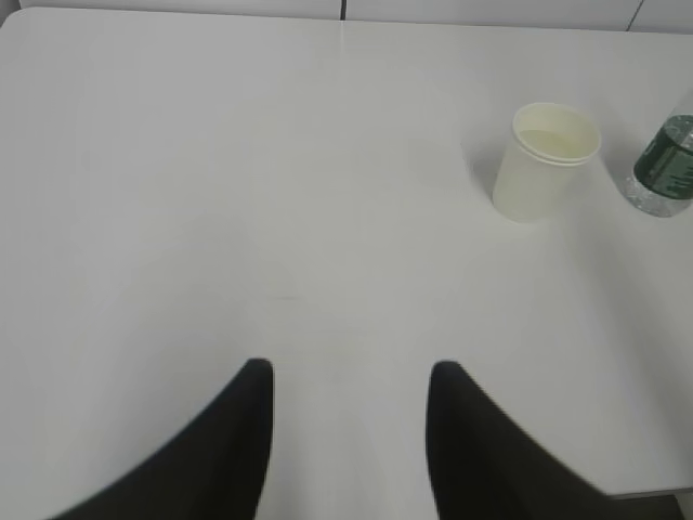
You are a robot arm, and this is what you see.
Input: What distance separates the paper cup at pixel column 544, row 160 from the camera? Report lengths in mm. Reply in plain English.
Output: About 411 millimeters.
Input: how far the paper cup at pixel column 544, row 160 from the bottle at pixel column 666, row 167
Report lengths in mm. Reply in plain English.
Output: I'd say 134 millimeters.
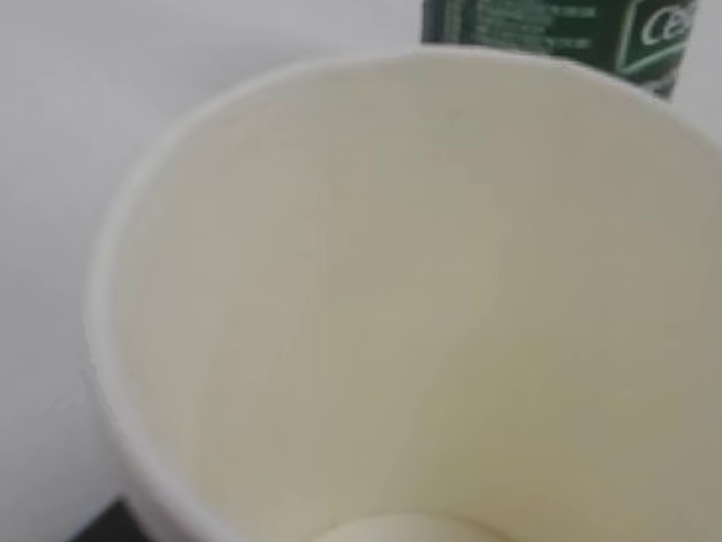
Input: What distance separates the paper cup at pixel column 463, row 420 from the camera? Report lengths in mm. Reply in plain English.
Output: About 142 millimeters.
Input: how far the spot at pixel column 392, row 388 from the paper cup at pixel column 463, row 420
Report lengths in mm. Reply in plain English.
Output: I'd say 12 millimeters.
